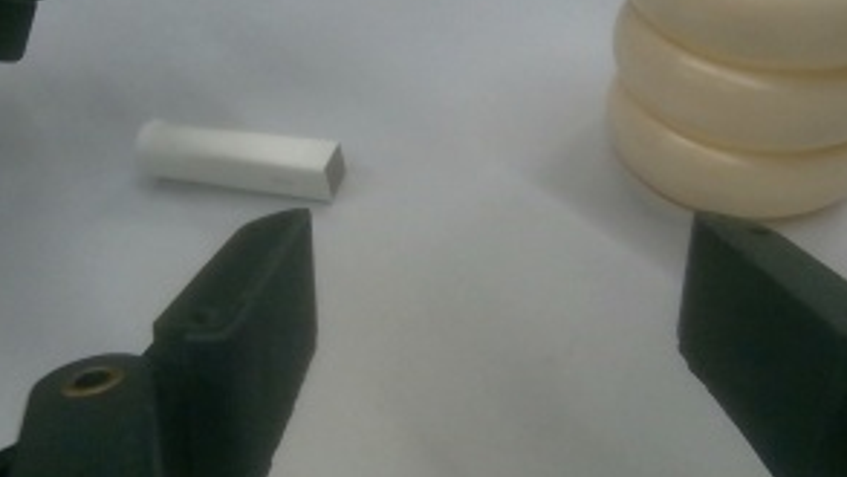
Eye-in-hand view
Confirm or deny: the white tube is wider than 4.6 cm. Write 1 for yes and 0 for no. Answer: 0
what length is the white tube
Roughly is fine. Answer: Approx. 9 cm
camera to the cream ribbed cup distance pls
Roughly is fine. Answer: Approx. 18 cm
